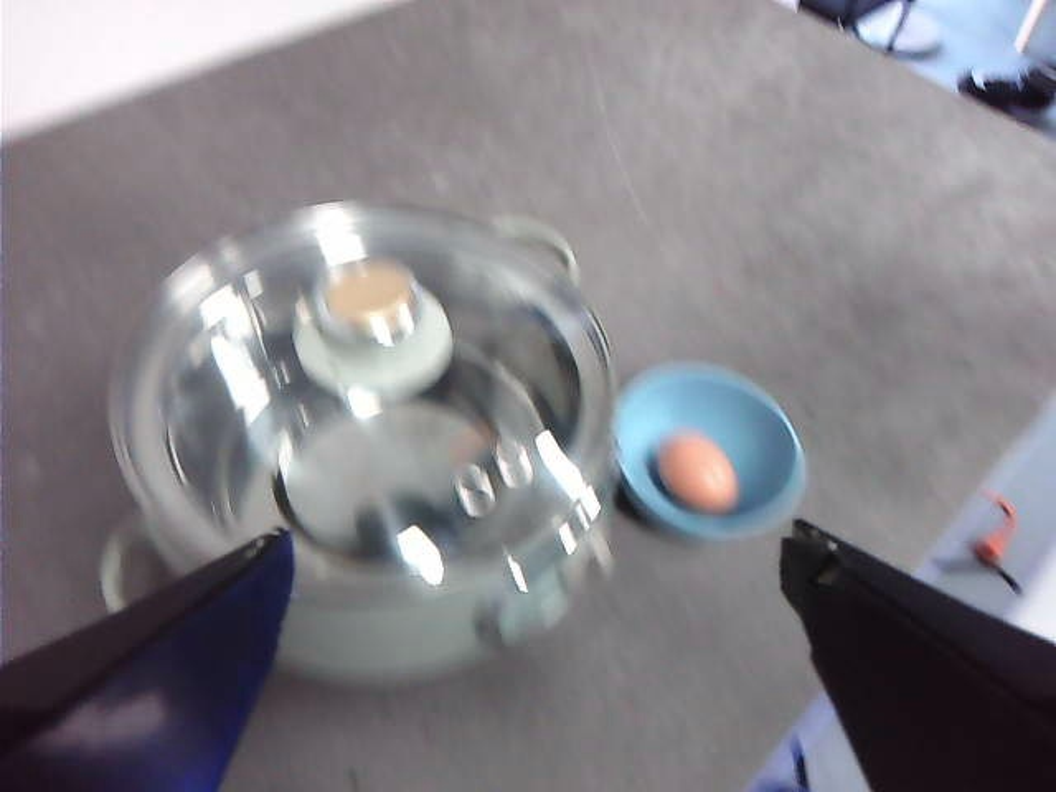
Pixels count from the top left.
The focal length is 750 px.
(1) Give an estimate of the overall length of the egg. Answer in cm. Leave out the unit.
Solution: 6.1
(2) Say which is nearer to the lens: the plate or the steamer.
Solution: steamer
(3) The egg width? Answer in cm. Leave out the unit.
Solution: 4.3
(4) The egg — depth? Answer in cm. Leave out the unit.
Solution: 47.4
